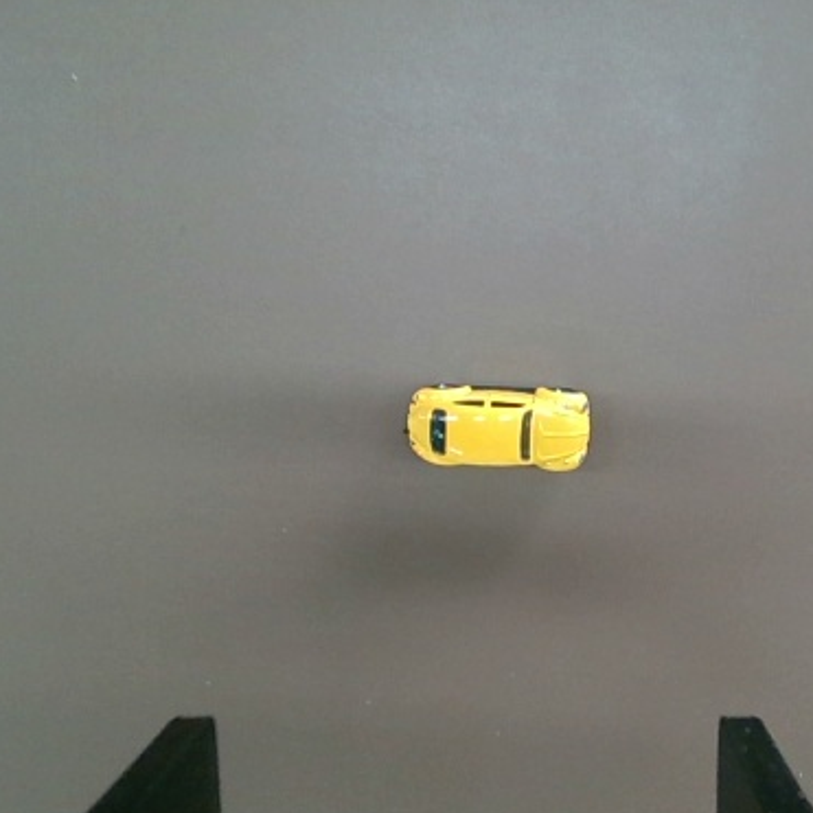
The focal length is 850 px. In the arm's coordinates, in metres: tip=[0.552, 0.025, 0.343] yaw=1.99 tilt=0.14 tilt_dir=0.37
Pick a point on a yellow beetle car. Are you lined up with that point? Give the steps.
Yellow beetle car: at (461, 424)
Going straight down, the gripper lands at: (508, 396)
Error right in the image: about -0.026 m
Error up in the image: about -0.011 m
Image right, in the arm's axes = (cos(yaw), sin(yaw)) = (cos(1.99), sin(1.99)) = (-0.407, 0.913)
Image up, in the arm's axes = (-sin(yaw), cos(yaw)) = (-0.913, -0.407)
Move = error right * image right + error up * image up = -0.026 * (-0.407, 0.913) + (-0.011) * (-0.913, -0.407) = (0.021, -0.019) m
New position = tip + move = (0.552, 0.025) + (0.021, -0.019) = (0.573, 0.006) m
Distance to move = sqrt(0.021^2 + (-0.019)^2) = 0.028 m
Lined up (within 0.02 m)? 0.028 >= 0.02, so no
